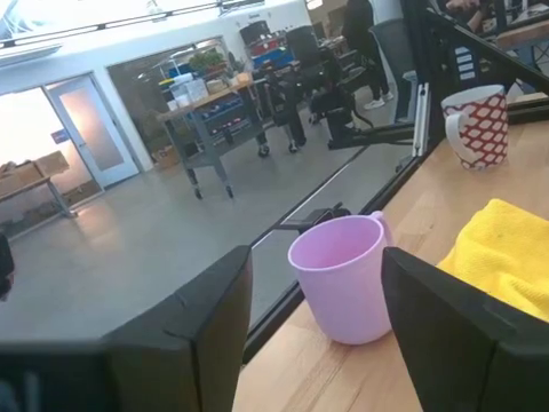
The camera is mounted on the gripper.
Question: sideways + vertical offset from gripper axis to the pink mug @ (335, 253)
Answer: Right: 36 millimeters; down: 119 millimeters

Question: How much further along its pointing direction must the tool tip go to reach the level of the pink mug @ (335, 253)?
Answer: Approximately 234 millimeters

